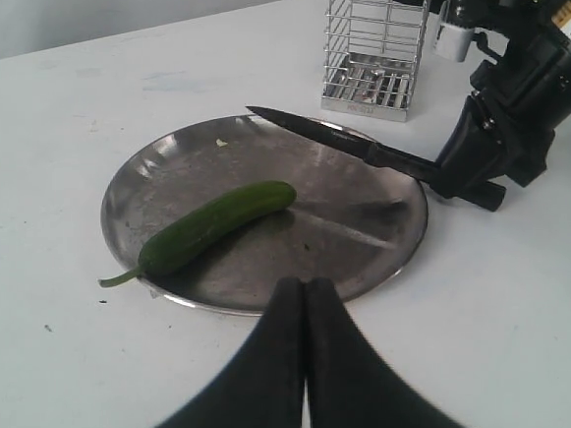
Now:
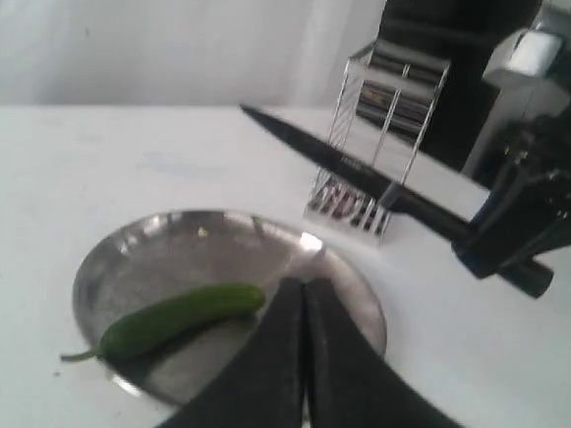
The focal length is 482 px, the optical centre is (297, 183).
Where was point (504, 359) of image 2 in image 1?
[559, 204]
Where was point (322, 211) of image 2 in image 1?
[341, 96]
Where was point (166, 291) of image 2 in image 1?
[195, 205]
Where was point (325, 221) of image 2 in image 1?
[346, 106]
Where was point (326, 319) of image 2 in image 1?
on the gripper
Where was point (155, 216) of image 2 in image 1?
[169, 136]
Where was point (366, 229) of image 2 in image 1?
[390, 106]
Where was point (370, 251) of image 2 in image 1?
[397, 127]
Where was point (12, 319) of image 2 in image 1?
[49, 259]
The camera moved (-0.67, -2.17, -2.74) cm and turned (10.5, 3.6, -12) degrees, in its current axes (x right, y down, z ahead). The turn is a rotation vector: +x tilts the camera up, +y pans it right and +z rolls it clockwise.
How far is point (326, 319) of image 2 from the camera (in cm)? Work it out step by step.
In image 1: it moves with the camera, so can't triangulate
Depth ~ 9.3 cm
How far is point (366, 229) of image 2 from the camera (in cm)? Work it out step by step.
In image 1: (390, 106)
Lens distortion: small
With the camera's turn undone = (390, 106) rotated by (-10.5, -3.6, 12) degrees = (363, 212)
Parallax in y = 212 - 229 = -17 px
Pixels from centre = 212 - 183 = 29 px
Depth = (focal length * move down - pixels from centre * move ahead) / parallax = (482 * (-2.17) - 29 * (-2.74)) / (-17) = (-1045.94 - (-79.46)) / (-17) = -966.48 / (-17) = 56.9 cm
